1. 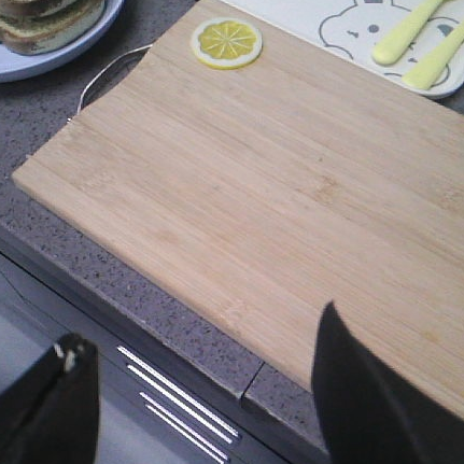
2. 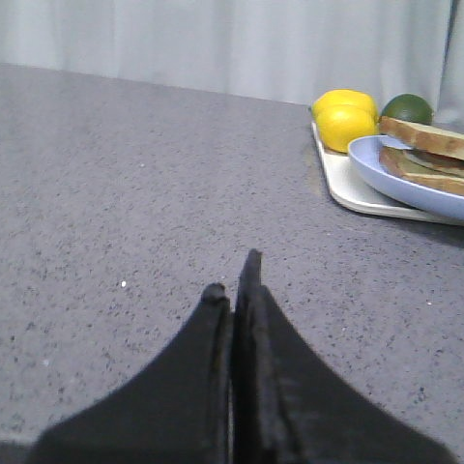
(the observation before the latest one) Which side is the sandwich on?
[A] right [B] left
[B] left
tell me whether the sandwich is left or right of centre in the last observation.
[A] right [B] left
[A] right
